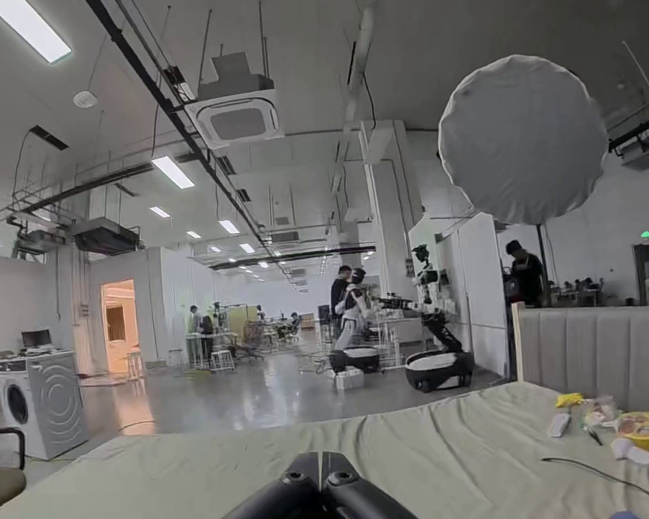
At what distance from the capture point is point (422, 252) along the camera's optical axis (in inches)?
129.71

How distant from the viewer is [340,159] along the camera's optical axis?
7786 mm

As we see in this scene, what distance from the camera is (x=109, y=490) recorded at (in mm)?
590

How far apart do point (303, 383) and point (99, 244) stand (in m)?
5.83

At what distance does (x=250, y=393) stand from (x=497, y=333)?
10.247 feet

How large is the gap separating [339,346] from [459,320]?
173.5cm

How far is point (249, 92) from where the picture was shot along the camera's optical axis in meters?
3.09

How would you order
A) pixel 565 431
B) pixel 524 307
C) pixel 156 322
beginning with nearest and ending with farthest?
pixel 565 431
pixel 524 307
pixel 156 322

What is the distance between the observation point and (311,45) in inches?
181.23

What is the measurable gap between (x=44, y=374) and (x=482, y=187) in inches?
126.94

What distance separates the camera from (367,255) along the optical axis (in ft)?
26.75

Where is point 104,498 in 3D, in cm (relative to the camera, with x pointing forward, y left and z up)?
(54.3, 62.5, -62.9)

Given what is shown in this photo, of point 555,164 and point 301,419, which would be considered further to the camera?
point 301,419

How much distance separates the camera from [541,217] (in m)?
1.36

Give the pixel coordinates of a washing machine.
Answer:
[46, 405]

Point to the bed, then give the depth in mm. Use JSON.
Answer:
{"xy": [190, 496], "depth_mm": 605}

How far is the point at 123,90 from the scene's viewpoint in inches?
174.68

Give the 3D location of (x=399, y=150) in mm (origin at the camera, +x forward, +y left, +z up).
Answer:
(6875, -1700, 2544)
